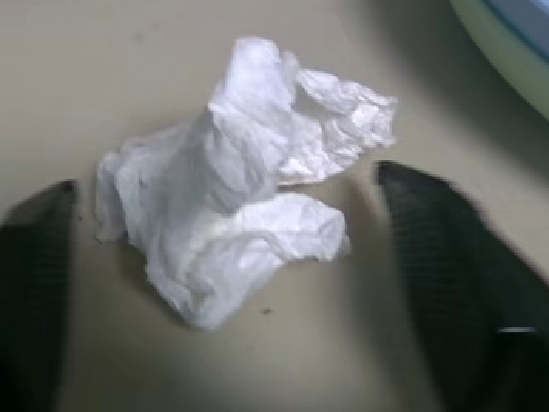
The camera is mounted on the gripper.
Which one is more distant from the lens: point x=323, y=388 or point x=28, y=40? point x=28, y=40
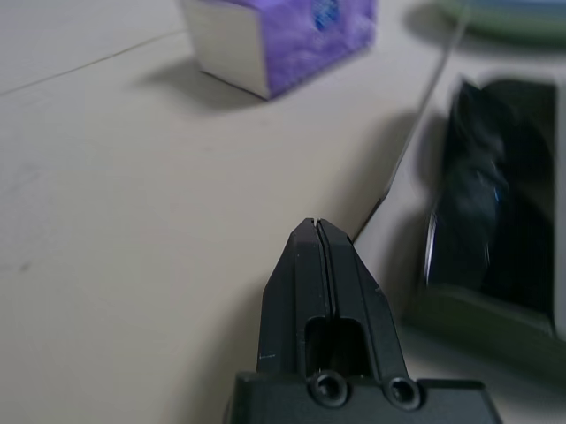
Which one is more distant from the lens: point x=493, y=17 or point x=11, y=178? point x=493, y=17
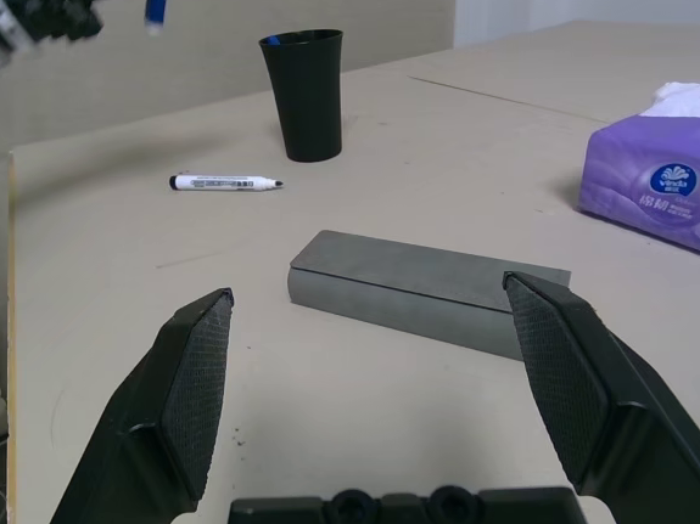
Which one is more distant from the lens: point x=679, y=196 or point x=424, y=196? point x=424, y=196
